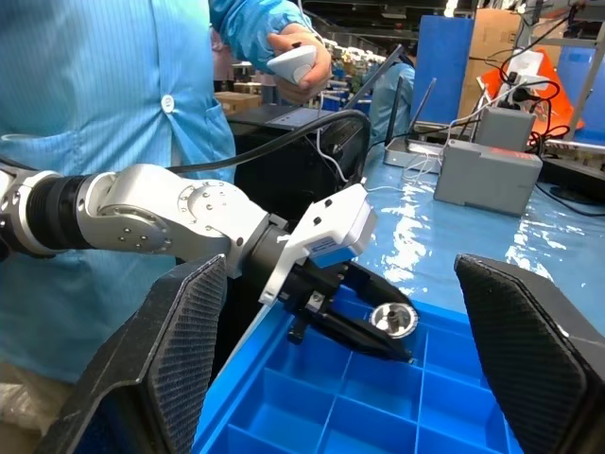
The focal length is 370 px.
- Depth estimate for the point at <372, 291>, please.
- 12.1 inches.
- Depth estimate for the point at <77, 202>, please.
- 10.5 inches.
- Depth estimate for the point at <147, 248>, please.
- 10.5 inches.
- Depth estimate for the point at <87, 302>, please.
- 16.8 inches.
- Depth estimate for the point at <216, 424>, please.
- 8.4 inches.
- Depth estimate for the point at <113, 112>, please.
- 14.2 inches.
